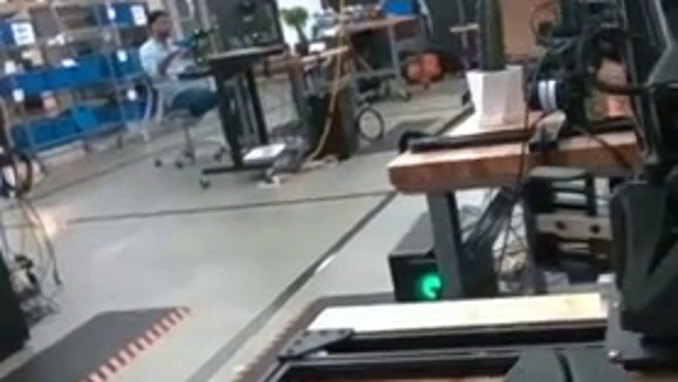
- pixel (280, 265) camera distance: 3.76 m
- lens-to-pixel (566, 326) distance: 0.71 m
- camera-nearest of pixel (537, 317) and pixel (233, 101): pixel (537, 317)
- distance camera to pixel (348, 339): 0.80 m
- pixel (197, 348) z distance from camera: 3.01 m
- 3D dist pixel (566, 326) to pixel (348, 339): 0.22 m
